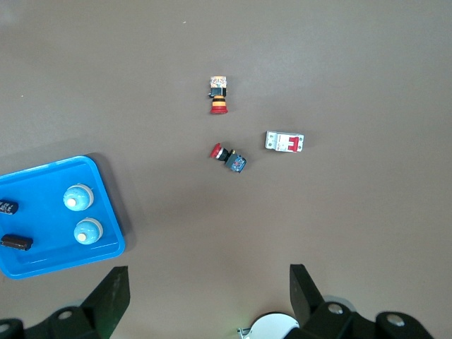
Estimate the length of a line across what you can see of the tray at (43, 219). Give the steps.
Actual span ≈ 26.6 cm
Edge pixels: (40, 165), (65, 268)
Apparent span = √((65 − 40)² + (268 − 165)²) = 106 px
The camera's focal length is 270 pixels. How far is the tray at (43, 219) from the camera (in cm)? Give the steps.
Depth = focal length × actual span / apparent span = 270 × 26.6 / 106 = 67.8 cm
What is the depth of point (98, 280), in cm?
73.0
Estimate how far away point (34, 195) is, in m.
0.67
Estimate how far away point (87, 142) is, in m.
0.64
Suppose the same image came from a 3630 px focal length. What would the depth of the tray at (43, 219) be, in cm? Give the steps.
Depth = focal length × actual span / apparent span = 3630 × 26.6 / 106 = 910.9 cm
